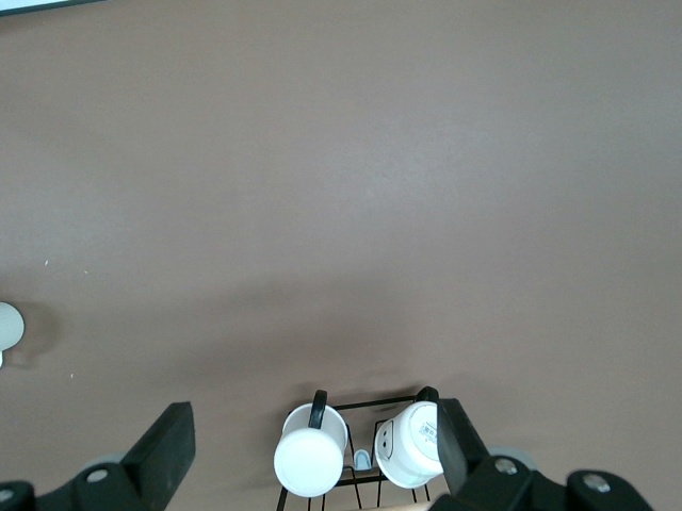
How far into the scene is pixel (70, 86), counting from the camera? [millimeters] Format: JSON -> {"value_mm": 609}
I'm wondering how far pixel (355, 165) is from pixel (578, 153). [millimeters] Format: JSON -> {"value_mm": 330}
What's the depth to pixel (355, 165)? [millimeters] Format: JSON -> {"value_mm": 614}
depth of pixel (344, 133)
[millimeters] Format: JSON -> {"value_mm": 610}
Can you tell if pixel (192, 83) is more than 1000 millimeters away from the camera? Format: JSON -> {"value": false}
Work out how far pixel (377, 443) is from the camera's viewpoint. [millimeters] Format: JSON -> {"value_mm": 578}
